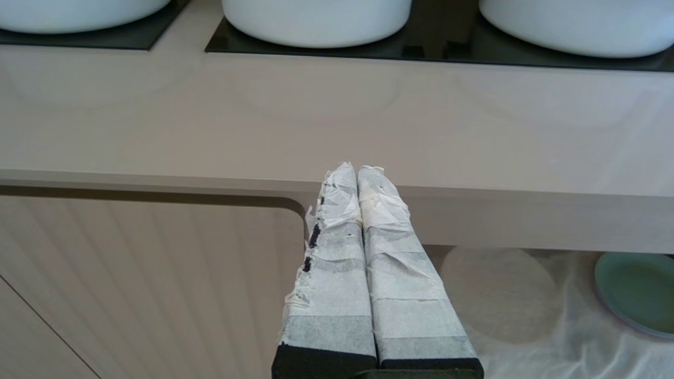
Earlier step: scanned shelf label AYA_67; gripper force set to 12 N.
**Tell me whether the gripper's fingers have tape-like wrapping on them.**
Yes, they do.

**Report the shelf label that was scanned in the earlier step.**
The scanned shelf label was AYA_67.

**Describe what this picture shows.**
A two-fingered gripper wrapped in worn whitish tape points toward a pale countertop with white rounded containers on dark panels, above a ribbed cabinet front and an open space holding a round green item.

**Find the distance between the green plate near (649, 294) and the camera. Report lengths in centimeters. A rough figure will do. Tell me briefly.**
It's 78 centimeters away.

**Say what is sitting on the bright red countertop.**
The countertop is pale rather than red, and white rounded containers sit on dark panels on it.

